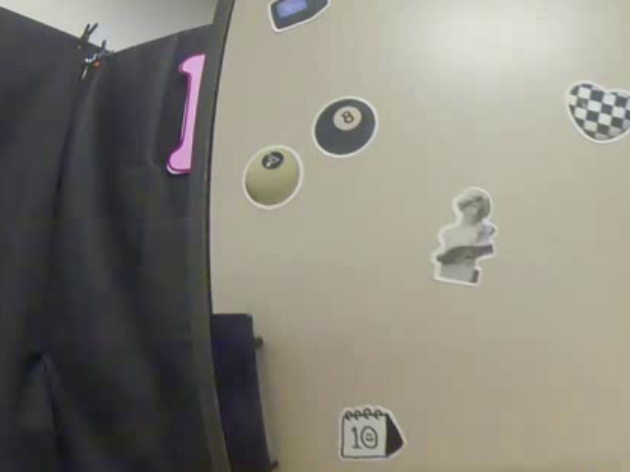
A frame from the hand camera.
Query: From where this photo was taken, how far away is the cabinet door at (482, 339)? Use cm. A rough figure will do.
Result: Roughly 27 centimeters.
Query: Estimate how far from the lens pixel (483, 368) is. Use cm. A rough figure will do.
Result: It's 27 centimeters away.
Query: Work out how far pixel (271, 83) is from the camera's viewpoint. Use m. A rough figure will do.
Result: It's roughly 0.35 meters from the lens.
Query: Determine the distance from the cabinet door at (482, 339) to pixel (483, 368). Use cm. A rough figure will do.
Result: Looks like 2 centimeters.
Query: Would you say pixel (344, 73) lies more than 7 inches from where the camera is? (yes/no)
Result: Yes.
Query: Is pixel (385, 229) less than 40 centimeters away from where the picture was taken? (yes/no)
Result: Yes.
